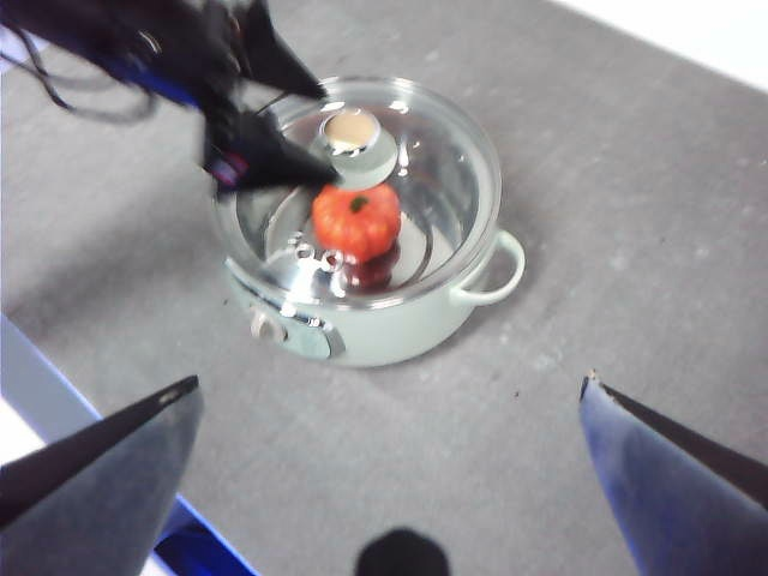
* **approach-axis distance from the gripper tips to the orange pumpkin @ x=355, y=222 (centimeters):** 34.3
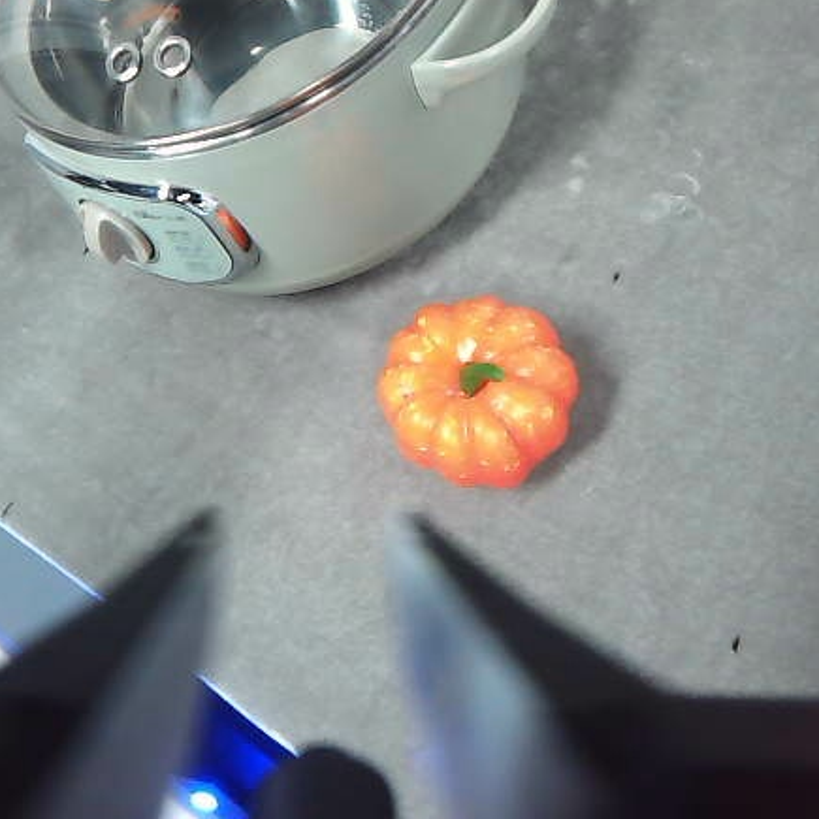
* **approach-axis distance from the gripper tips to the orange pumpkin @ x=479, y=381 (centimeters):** 20.5
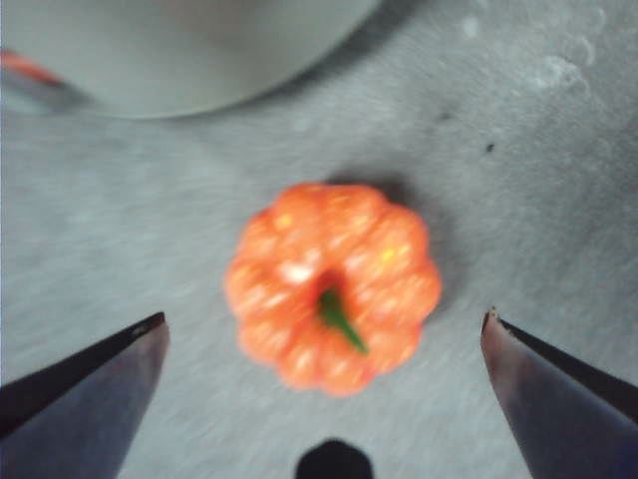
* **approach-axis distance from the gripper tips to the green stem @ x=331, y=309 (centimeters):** 2.9
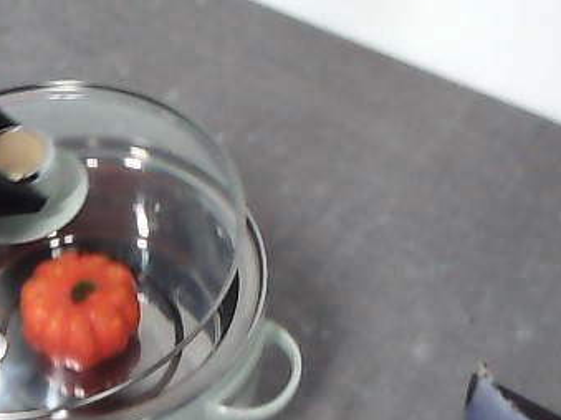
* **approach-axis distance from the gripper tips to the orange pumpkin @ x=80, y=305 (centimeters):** 32.5
